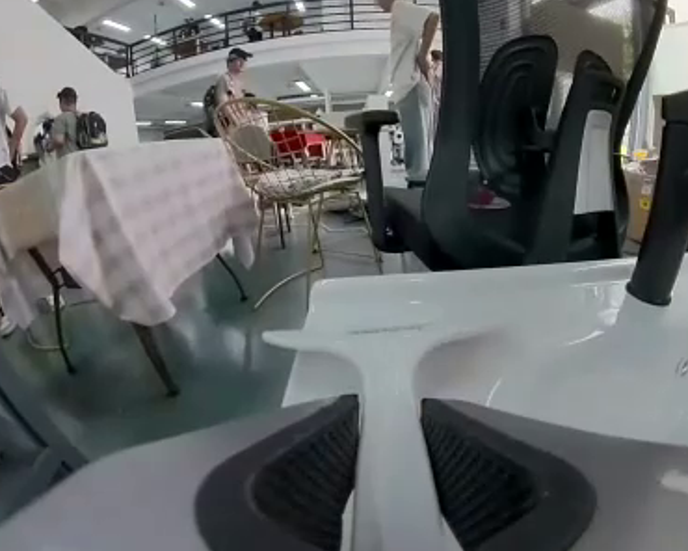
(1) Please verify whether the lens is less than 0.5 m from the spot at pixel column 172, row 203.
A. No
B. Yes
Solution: A. No
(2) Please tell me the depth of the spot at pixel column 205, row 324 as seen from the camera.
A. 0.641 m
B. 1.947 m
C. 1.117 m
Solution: C. 1.117 m
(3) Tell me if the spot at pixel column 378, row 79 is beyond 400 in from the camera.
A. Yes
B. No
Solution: B. No
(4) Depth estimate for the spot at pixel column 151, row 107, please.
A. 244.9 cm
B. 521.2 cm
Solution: B. 521.2 cm
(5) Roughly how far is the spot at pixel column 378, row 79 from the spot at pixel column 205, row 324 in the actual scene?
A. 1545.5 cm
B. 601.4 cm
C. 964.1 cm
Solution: B. 601.4 cm
